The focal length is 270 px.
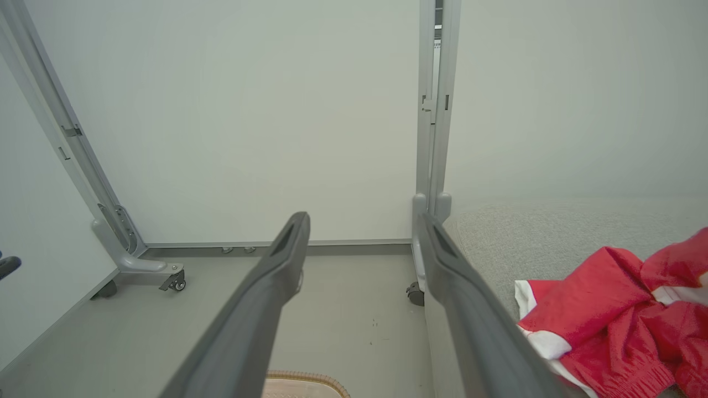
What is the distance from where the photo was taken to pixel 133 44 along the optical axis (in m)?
0.64

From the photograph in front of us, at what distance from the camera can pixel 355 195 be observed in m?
0.79

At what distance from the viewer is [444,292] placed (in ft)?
0.26

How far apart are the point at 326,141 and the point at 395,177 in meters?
0.21

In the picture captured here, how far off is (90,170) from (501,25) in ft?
3.81

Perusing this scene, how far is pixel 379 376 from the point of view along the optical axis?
0.57 m

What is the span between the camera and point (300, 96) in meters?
0.67

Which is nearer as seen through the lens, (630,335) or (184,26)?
(630,335)

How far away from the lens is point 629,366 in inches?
7.44

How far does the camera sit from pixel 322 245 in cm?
88.5

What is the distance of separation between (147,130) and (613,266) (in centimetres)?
99.3

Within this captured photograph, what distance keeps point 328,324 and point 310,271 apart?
20.3 cm

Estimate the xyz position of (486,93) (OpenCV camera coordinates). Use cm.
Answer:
(31.3, -24.8, 63.6)

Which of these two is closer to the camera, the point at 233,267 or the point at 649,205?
the point at 649,205

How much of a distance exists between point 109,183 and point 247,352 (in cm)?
107.7

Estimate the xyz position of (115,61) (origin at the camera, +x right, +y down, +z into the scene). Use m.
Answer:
(-0.602, -0.346, 0.659)

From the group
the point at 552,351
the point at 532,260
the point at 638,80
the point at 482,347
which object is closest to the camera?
the point at 482,347

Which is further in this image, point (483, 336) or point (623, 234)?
point (623, 234)

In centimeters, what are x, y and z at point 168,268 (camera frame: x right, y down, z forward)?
(-56.9, 21.5, 82.3)

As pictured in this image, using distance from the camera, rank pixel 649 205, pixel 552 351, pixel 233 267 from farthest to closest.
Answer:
pixel 233 267 → pixel 649 205 → pixel 552 351

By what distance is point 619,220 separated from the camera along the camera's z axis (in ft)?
1.25

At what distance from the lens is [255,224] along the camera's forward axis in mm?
868

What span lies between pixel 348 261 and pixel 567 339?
703 millimetres
